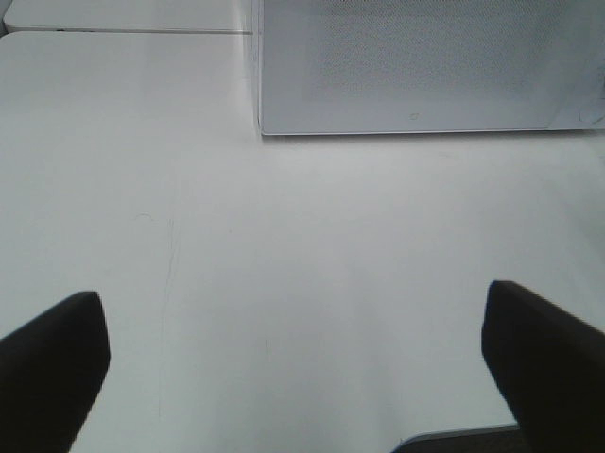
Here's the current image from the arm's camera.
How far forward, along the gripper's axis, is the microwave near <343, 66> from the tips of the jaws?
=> 39.7 cm along the approach axis.
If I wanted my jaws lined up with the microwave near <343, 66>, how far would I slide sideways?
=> 5.0 cm to the right to line up with the microwave near <343, 66>.
